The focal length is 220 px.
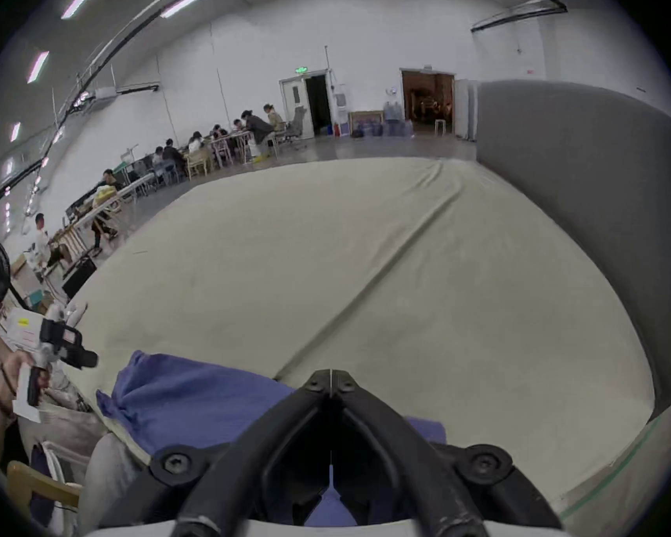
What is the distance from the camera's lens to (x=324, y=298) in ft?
1.312

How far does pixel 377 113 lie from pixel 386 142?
4.617ft

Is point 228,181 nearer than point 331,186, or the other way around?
point 331,186

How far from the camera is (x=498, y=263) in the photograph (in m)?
0.411

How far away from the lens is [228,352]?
326 millimetres

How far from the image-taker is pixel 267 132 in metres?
3.929

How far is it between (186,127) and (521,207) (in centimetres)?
903.4

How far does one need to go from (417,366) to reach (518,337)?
0.624ft

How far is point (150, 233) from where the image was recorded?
83.6 cm

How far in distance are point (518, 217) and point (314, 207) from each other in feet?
2.222

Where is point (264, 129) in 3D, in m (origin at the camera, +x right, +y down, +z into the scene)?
(-1.437, -2.895, 3.877)

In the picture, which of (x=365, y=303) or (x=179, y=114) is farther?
(x=179, y=114)

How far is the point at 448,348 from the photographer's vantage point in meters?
0.291

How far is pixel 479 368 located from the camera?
10.07 inches

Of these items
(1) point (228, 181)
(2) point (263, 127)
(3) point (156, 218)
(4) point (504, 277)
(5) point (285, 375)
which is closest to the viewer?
(5) point (285, 375)

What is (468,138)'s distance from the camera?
4749 mm

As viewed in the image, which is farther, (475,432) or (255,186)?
(255,186)

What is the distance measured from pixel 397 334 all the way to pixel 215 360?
29.9 centimetres

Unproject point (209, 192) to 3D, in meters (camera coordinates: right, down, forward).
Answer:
(-0.746, -0.458, 1.140)

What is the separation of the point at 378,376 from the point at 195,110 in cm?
881.5

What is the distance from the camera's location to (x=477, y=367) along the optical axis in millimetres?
258

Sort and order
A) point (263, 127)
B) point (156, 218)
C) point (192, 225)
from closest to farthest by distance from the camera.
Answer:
point (192, 225) < point (156, 218) < point (263, 127)

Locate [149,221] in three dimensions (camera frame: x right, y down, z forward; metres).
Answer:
(-1.102, -0.292, 0.997)
